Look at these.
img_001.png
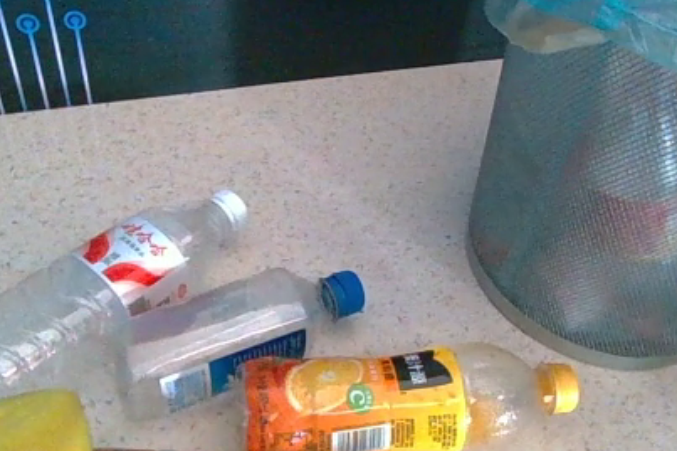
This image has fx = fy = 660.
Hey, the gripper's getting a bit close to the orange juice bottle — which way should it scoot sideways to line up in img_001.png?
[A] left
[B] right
B

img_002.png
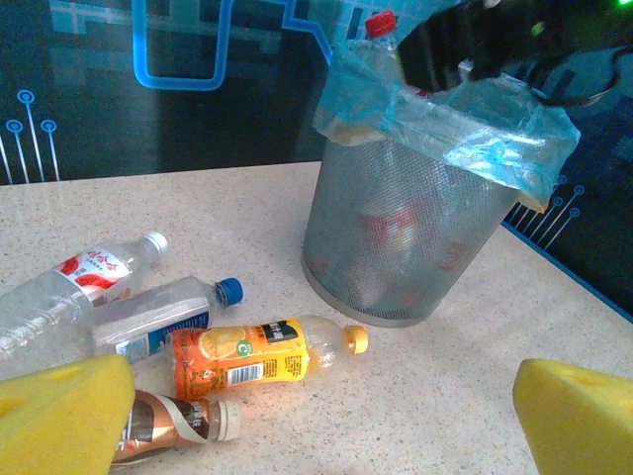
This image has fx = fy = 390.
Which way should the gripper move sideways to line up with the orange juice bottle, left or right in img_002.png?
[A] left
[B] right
A

